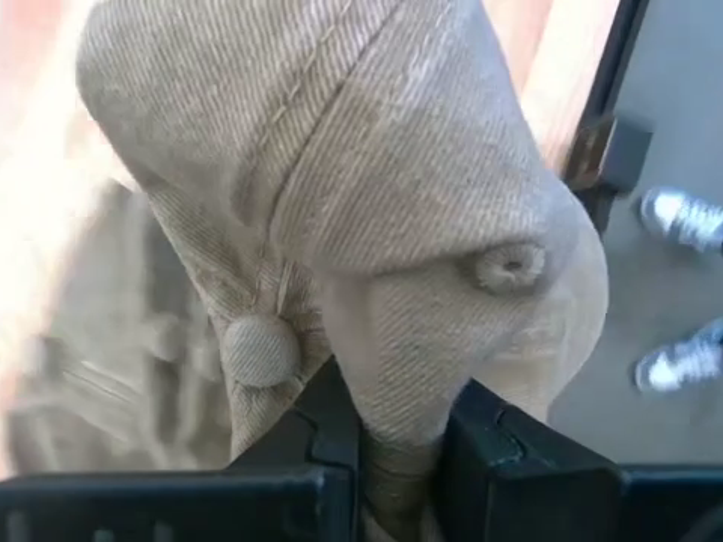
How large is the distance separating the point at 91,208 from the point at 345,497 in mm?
337

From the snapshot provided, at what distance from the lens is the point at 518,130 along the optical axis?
0.233 feet

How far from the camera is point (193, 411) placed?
1.058ft

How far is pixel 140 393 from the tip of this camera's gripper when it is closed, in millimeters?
268

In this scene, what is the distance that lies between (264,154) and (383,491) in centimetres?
5.4

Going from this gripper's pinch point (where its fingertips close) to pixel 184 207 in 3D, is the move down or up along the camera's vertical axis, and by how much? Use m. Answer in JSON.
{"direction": "up", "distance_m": 0.032}

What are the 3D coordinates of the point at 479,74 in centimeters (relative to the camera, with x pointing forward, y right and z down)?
(6.8, 1.6, -2.7)

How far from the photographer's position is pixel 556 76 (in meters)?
0.343

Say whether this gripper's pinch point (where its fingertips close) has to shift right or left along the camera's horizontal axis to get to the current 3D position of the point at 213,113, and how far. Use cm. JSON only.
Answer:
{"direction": "left", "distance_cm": 2.4}

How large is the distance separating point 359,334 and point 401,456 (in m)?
0.020

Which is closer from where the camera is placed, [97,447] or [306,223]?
[306,223]

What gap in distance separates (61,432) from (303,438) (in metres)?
0.340

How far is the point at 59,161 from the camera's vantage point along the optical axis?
0.326 meters

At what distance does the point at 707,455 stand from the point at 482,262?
5.107ft

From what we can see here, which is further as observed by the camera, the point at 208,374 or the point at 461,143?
the point at 208,374

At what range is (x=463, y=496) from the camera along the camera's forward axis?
6.9 cm

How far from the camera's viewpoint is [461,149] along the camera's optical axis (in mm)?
66

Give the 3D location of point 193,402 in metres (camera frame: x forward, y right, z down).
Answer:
(0.322, -0.114, 0.089)

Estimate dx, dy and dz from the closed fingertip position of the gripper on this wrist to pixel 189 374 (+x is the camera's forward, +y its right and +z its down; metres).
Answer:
(0.211, -0.120, 0.049)

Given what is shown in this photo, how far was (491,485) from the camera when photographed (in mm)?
59

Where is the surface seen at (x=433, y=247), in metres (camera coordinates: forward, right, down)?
(0.066, 0.009, -0.003)

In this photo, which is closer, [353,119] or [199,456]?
[353,119]

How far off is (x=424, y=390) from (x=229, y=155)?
0.043 metres

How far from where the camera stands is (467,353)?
2.82 inches

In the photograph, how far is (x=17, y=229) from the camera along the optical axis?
0.324 metres
